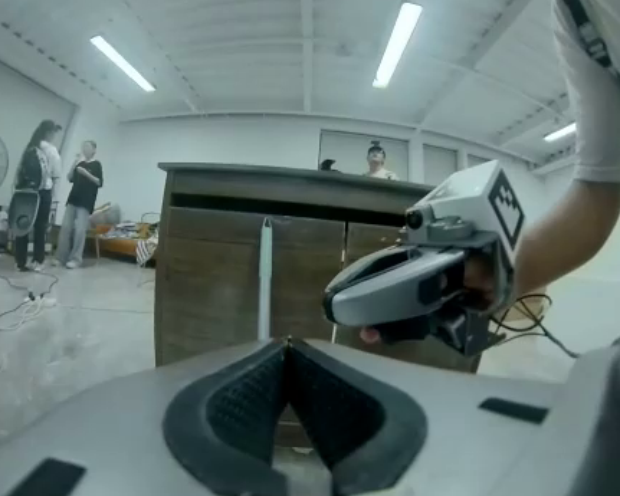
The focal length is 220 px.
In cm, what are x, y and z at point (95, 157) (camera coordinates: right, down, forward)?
(-408.1, -167.1, 274.9)

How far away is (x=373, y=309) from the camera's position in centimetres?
13.1

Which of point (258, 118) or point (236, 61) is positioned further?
point (258, 118)

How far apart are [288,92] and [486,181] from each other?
3751 mm

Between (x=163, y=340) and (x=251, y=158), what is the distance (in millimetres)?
3496

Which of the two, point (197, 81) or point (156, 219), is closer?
point (197, 81)

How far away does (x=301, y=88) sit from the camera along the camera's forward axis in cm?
284.0

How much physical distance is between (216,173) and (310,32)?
238.3 cm

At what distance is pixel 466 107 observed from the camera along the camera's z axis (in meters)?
2.660

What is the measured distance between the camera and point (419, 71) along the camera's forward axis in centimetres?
218.2

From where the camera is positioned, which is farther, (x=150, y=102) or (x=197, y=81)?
(x=150, y=102)

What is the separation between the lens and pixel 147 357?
83.8cm

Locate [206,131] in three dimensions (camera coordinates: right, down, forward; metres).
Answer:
(-1.857, -2.109, 3.293)

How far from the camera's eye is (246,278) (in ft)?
1.402

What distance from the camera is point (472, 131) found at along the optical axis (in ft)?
10.694

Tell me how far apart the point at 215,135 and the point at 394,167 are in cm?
326.5

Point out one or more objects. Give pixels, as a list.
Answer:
- handle (266, 279)

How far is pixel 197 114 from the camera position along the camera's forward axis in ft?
10.411
